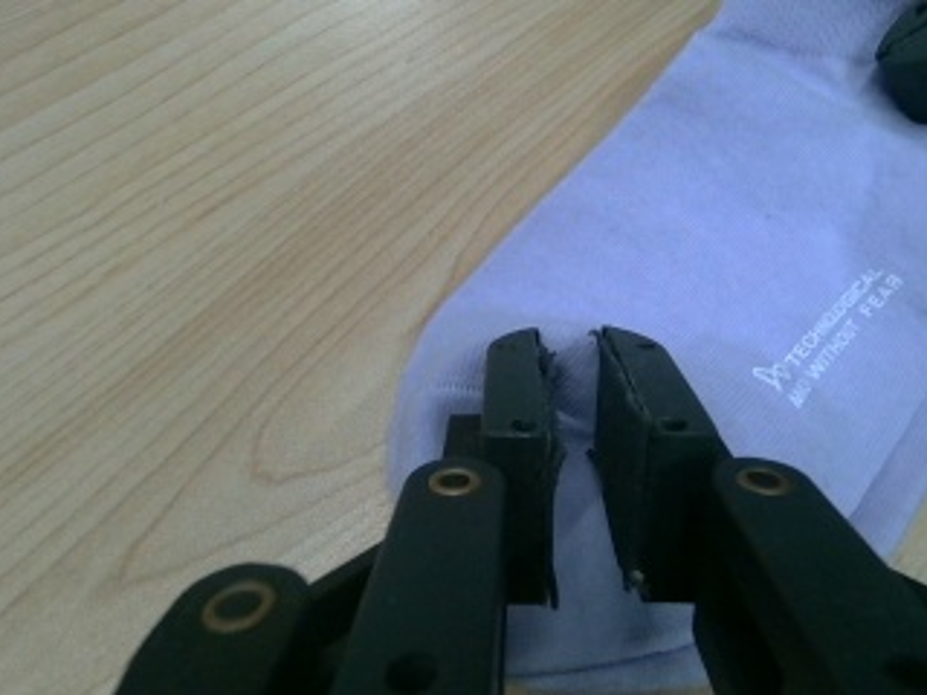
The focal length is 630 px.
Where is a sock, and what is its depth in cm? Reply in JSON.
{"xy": [803, 236], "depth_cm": 12.6}
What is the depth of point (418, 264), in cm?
13.6
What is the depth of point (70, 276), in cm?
13.4
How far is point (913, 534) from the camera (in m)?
0.10
